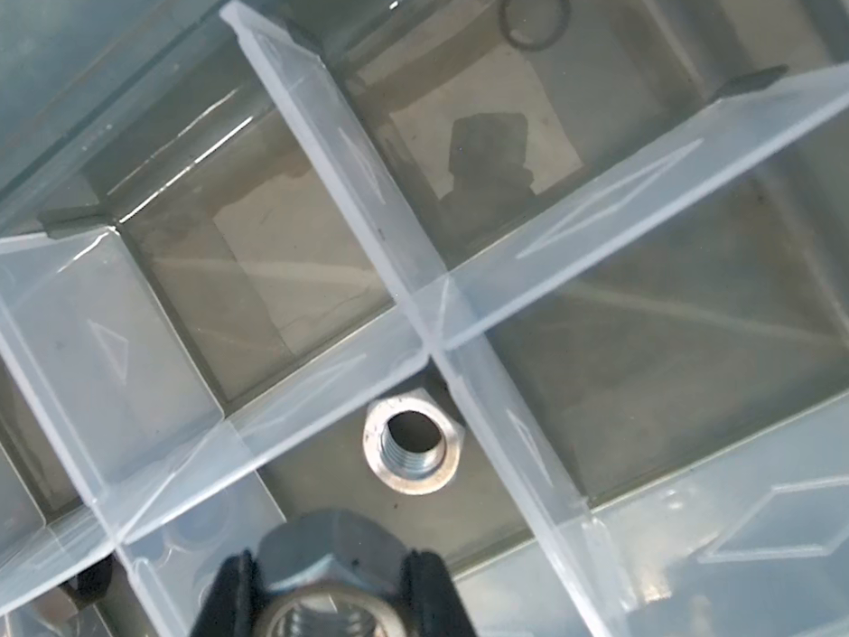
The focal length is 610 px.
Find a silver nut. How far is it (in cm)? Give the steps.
Pixel: (331, 566)
Opposite edges: (263, 606), (400, 608)
Apparent span = √((400 - 263)² + (608 - 606)²) = 137 px
Actual span ≈ 1.9 cm
Depth = focal length · actual span / apparent span = 610 · 1.9 / 137 = 8.5 cm
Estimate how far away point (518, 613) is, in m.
0.133
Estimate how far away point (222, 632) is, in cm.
7.5
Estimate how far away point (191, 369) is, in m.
0.170
